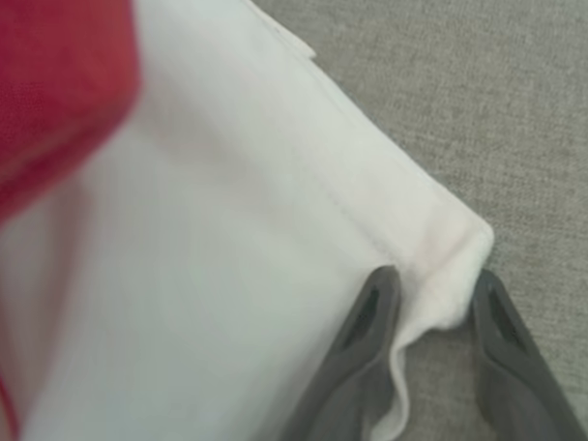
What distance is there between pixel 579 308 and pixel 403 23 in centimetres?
9.5

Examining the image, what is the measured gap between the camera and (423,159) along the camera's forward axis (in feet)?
0.36

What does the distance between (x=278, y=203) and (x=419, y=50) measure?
0.204 feet

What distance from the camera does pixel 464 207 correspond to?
9.9 centimetres

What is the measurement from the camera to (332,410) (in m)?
0.07

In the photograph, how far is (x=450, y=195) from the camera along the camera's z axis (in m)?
0.10

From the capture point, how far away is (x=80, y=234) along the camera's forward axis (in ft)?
0.35

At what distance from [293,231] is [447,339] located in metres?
0.04

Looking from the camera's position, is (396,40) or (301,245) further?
(396,40)

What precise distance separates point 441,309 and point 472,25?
3.69 inches

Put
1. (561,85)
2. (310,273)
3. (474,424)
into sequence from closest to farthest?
1. (474,424)
2. (310,273)
3. (561,85)

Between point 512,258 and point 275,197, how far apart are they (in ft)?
0.17

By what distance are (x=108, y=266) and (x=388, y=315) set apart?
57 millimetres

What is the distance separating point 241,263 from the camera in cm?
10.2

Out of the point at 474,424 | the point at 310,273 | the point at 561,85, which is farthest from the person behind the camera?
the point at 561,85

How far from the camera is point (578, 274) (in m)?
0.09

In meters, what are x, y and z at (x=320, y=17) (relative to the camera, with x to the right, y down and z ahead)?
(0.008, -0.058, 0.141)

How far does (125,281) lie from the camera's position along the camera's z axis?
0.335 ft

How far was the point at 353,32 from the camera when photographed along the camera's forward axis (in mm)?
137

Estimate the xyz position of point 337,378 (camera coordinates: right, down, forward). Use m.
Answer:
(0.006, 0.023, 0.069)

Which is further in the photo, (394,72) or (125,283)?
(394,72)

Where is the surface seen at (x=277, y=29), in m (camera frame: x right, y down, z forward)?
(-0.004, -0.052, 0.137)
